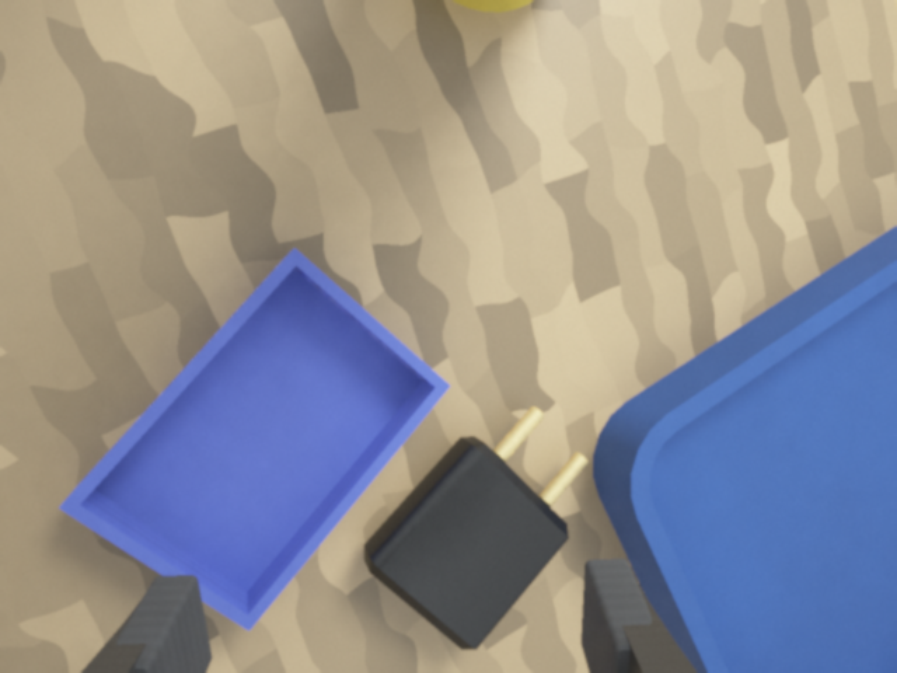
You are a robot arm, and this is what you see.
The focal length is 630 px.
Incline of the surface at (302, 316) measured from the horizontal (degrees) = 0 deg
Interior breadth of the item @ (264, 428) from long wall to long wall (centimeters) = 4cm
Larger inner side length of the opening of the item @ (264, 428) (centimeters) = 7cm
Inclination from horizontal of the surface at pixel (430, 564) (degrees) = 0 deg
